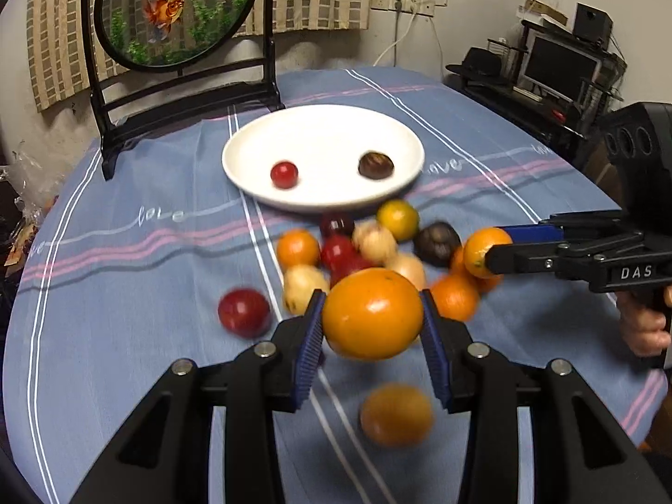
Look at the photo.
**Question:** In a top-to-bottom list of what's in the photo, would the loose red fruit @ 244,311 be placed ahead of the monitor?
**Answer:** no

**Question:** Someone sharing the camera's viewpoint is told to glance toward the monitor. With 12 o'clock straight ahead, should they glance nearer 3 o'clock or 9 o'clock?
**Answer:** 3 o'clock

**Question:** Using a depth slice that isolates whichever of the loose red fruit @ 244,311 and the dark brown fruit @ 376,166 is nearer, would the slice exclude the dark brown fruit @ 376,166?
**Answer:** yes

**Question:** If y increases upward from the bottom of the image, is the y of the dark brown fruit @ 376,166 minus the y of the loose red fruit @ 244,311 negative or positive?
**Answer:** positive

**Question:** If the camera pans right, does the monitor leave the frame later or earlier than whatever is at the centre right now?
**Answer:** later

